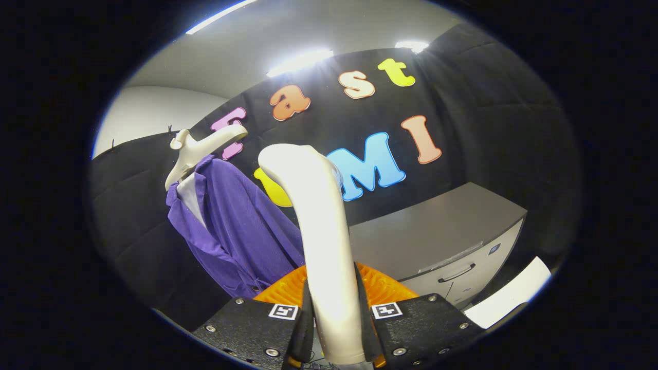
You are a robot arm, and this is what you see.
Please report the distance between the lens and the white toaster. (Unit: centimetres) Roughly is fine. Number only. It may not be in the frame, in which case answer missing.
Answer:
missing
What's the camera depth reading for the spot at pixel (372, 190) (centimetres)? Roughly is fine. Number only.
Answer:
86
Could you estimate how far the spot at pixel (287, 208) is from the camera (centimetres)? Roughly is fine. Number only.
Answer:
89
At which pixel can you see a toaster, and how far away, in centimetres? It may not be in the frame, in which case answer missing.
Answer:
missing
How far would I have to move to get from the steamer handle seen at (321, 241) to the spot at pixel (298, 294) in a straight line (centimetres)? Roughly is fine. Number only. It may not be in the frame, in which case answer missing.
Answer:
4
